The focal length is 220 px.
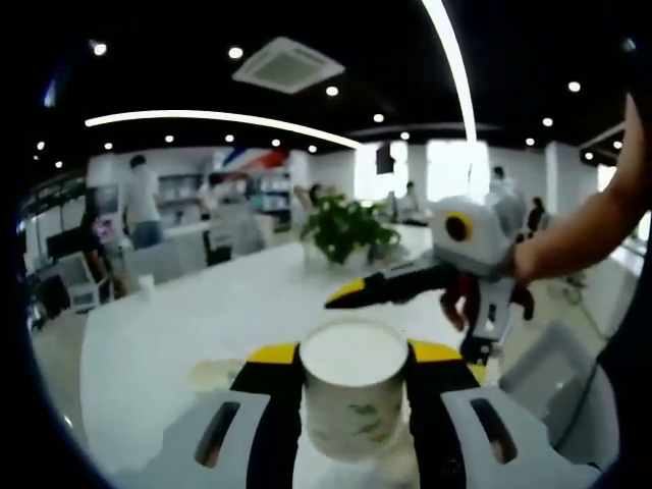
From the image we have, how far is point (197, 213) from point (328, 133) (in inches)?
137.51

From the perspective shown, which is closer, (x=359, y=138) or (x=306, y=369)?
(x=306, y=369)

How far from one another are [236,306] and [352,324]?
0.613 m

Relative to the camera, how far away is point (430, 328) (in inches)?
19.38

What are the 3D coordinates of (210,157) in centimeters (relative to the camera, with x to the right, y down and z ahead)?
(-322.5, -218.9, 404.1)

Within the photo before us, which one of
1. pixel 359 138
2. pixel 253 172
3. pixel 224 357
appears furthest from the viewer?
pixel 359 138

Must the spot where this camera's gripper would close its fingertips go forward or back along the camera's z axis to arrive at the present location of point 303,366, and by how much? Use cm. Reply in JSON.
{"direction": "back", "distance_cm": 3.5}

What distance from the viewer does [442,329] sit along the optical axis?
0.479m

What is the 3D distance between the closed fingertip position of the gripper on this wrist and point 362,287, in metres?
0.100

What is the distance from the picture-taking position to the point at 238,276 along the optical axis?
832mm

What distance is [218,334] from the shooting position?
0.453 meters

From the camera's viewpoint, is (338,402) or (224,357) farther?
(224,357)

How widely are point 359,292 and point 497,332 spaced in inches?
5.47

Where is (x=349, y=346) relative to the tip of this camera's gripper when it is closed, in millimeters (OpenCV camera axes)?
(4, -5, -29)

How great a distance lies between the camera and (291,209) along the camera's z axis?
18.946 ft

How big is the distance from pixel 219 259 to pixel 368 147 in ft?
15.652

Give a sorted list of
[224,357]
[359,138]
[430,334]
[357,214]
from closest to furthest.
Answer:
[224,357] → [430,334] → [357,214] → [359,138]

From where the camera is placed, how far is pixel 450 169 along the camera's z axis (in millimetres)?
4498

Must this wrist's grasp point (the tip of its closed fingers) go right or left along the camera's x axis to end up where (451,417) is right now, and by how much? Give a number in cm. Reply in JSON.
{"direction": "right", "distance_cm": 3.3}

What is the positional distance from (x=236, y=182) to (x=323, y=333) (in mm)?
5584

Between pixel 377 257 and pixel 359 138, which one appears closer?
pixel 377 257

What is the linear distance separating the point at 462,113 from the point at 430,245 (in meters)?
3.816

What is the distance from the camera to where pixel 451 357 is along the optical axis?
0.080m

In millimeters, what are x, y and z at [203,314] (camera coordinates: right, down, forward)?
(-437, 195, 534)

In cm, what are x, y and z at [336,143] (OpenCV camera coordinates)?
(-30.4, -319.9, 594.2)

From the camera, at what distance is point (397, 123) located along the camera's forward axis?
4124mm

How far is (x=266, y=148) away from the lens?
5270mm
